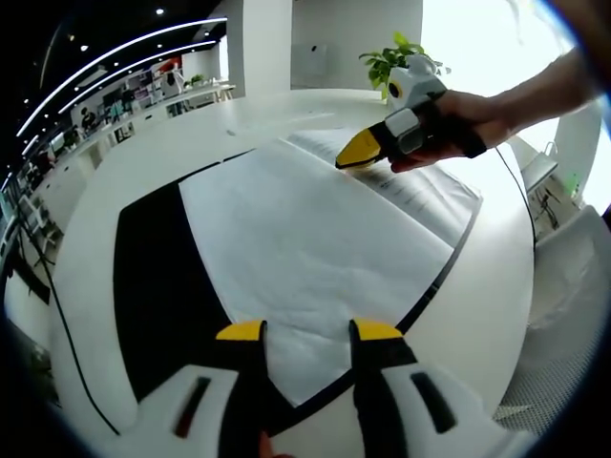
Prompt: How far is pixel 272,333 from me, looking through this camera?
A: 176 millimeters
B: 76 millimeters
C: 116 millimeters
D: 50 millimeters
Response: C

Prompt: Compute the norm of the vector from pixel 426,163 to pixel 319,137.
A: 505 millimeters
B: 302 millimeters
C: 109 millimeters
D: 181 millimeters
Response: D

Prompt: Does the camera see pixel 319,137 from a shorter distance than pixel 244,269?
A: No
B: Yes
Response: A

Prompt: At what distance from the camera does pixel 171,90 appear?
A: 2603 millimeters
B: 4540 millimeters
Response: A

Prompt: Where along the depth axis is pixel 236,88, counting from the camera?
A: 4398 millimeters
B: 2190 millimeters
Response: B

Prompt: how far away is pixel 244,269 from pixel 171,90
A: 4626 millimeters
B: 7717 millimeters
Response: A

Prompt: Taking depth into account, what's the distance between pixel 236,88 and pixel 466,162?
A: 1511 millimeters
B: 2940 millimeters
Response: B

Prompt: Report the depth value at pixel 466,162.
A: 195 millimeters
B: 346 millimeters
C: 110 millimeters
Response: B

